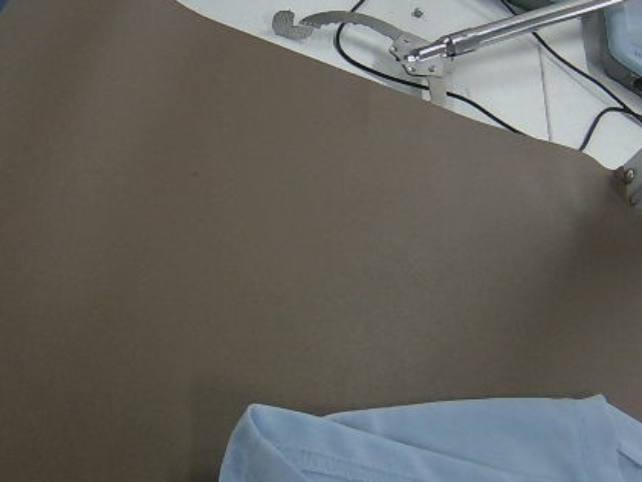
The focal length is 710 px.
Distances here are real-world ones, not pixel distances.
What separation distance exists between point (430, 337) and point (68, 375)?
15.9cm

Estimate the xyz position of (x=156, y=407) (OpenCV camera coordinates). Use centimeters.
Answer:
(-6.1, 6.2, 25.8)

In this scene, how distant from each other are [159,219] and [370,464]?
0.135 meters

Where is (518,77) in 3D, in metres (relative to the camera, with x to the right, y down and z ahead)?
(0.184, -0.153, 0.682)

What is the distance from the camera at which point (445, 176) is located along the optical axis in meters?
0.395

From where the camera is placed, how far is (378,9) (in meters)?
0.667

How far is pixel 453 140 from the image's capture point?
417 millimetres

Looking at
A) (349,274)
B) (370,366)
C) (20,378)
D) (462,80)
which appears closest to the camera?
(20,378)

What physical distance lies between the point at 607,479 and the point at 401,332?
0.108 m

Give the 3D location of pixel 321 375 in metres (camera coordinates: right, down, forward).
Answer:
(0.000, 0.056, 0.292)

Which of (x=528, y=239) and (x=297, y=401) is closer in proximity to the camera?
(x=297, y=401)

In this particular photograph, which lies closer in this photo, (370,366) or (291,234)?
(370,366)

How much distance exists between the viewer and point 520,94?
0.668 meters

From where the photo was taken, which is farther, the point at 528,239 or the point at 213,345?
the point at 528,239

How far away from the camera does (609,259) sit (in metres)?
0.403

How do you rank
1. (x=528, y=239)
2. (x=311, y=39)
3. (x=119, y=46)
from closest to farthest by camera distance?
(x=119, y=46) < (x=528, y=239) < (x=311, y=39)

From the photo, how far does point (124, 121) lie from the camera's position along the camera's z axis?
33.3cm

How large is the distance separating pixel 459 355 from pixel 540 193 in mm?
134

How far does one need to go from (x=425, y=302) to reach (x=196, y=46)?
0.600 ft

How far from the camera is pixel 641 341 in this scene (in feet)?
1.230

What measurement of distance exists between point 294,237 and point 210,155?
58mm

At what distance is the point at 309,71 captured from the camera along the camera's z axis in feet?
1.332

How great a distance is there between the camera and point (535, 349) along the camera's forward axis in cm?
34.5
